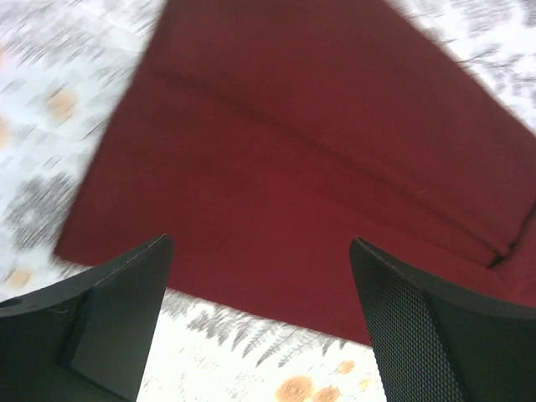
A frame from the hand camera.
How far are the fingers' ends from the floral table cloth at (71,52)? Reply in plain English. The separation between the fingertips and the floral table cloth at (71,52) measures 6 in.
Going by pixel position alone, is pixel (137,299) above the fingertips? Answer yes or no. No.
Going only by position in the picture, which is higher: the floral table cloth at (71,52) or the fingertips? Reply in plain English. The floral table cloth at (71,52) is higher in the picture.
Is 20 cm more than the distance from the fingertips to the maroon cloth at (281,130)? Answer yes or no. Yes
